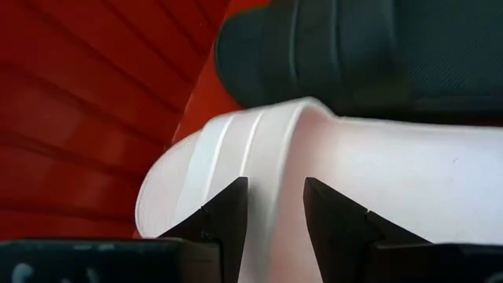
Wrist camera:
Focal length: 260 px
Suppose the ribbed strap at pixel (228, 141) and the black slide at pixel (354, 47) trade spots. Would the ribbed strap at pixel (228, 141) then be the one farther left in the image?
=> no
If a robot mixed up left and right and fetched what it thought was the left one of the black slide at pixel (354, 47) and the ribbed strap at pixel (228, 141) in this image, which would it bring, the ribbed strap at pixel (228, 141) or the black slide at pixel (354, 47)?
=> the black slide
